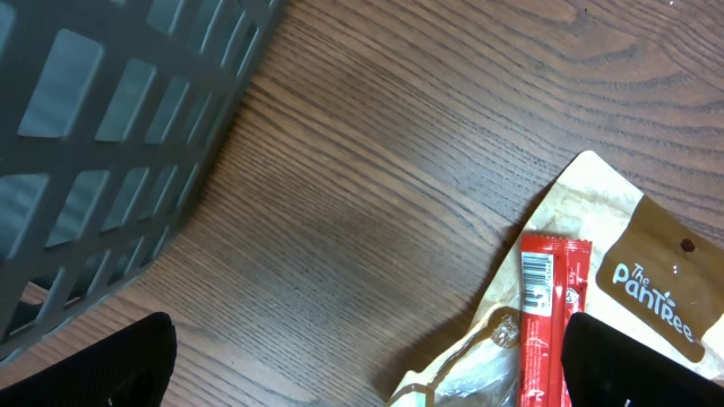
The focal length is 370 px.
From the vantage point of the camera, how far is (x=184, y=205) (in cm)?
20.6

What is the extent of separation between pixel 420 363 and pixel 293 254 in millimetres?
106

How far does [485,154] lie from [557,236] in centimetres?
6.2

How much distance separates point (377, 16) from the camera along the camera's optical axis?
217 mm

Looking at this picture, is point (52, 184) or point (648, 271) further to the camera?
point (648, 271)

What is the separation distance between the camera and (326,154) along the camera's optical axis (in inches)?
8.91

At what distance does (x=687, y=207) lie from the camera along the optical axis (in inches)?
8.36

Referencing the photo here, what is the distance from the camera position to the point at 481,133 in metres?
0.22

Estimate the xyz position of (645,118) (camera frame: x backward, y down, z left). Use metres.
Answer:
(-0.210, -0.050, -0.163)

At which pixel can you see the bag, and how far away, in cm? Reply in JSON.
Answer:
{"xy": [634, 260], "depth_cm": 20.0}

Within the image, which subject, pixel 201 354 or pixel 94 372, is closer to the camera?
pixel 94 372

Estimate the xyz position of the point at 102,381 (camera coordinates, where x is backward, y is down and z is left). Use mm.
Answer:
(-69, 33, 49)

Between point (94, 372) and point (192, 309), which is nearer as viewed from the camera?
point (94, 372)

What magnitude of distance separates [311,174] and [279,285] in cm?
7.4

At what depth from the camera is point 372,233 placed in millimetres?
228

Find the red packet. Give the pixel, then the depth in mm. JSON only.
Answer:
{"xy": [543, 328], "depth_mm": 195}

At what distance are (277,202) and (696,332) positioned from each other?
0.25m

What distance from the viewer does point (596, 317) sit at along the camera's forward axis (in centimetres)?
19.4

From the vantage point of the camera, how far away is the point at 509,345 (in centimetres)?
20.6
